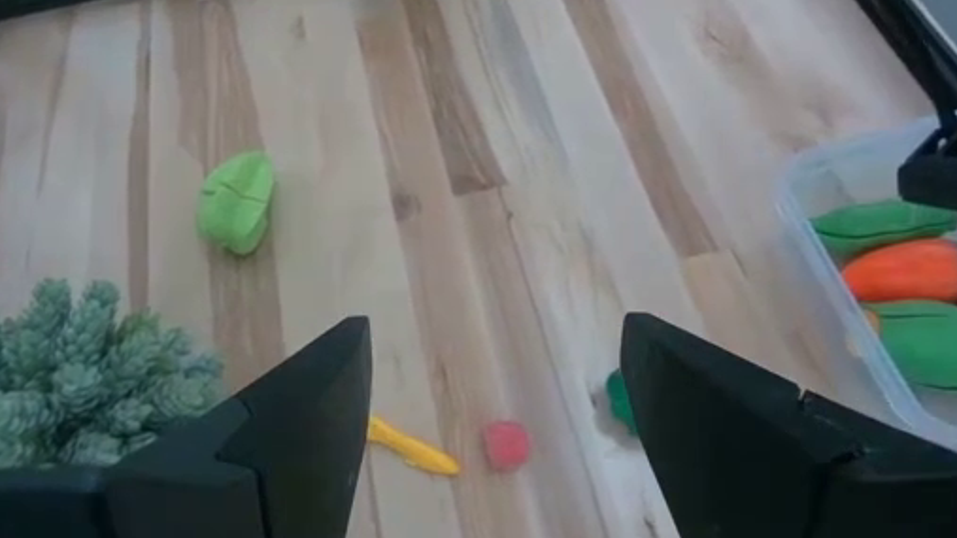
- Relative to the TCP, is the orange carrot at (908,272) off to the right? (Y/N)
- Y.
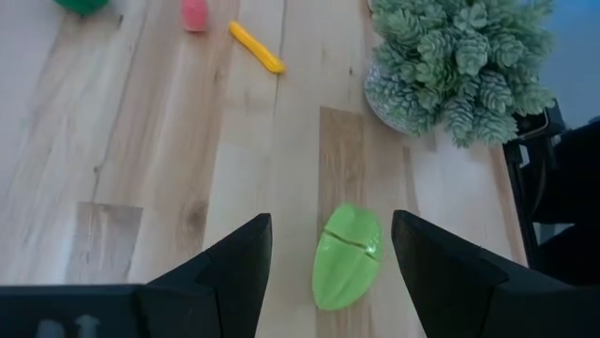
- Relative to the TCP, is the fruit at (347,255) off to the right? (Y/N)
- Y.
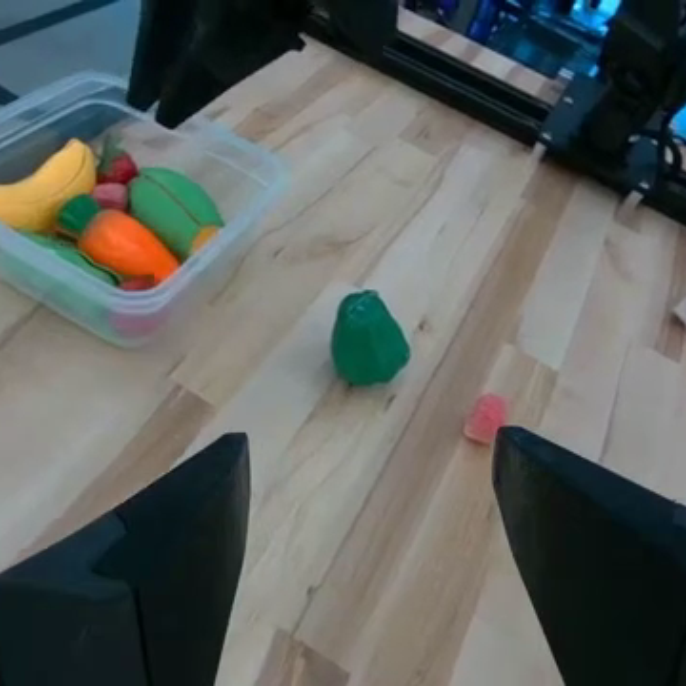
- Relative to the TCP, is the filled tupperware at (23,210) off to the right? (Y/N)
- N.
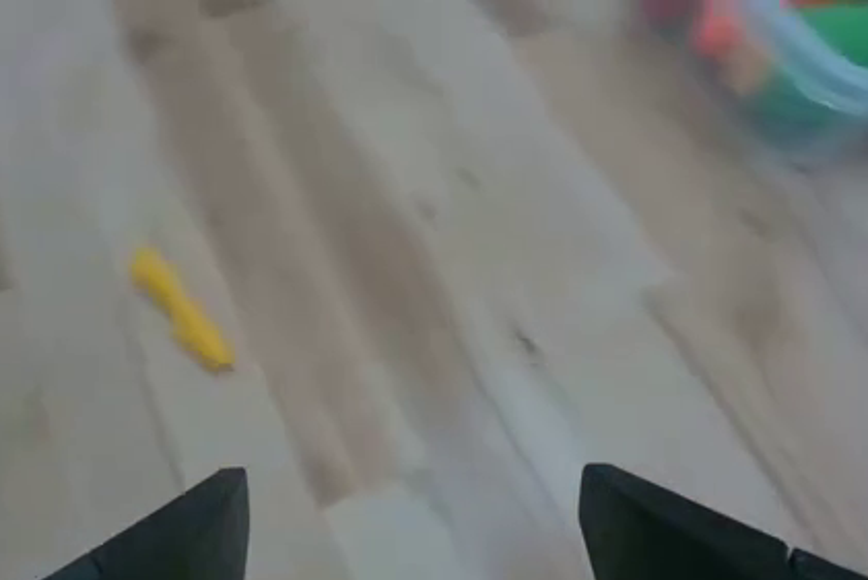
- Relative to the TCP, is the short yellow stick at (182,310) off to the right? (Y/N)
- N.
